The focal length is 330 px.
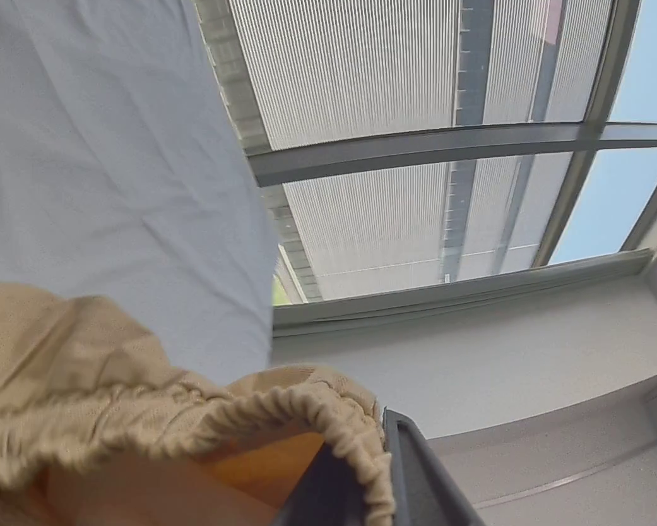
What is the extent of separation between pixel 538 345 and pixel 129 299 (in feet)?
6.874

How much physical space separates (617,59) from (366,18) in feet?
3.645

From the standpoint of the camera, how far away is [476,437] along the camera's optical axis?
5.513 ft

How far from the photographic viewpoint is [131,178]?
572mm

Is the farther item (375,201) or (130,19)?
(375,201)

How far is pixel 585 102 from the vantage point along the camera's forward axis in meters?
1.169

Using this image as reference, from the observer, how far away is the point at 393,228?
1648 millimetres

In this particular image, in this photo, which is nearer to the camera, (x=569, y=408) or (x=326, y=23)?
(x=326, y=23)

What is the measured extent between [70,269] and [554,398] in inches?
85.26

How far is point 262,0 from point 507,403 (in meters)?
2.210

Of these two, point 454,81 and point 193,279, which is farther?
point 454,81

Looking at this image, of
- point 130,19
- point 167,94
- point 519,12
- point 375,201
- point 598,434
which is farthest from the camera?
point 598,434

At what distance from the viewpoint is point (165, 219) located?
26.78 inches

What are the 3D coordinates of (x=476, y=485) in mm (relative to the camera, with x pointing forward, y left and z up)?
(1800, -940, -1504)

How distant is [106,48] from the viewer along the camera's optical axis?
0.479 metres

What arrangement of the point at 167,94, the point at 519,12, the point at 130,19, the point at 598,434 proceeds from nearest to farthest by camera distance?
the point at 130,19 < the point at 167,94 < the point at 519,12 < the point at 598,434

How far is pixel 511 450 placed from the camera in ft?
6.103

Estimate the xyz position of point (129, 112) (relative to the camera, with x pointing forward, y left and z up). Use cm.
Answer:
(56.4, 40.2, 29.1)

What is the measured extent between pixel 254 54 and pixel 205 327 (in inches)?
37.79

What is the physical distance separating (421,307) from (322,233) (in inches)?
31.10

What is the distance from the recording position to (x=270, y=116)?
128.1 cm

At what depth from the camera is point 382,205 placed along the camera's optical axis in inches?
60.26

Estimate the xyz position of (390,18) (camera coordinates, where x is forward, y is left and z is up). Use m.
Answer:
(0.971, -0.203, 0.871)
